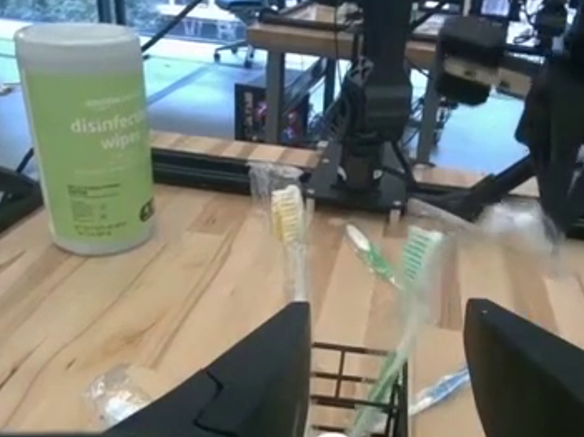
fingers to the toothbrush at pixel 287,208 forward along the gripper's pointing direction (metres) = 0.173
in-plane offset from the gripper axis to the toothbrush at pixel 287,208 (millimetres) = left by 41 and down by 32
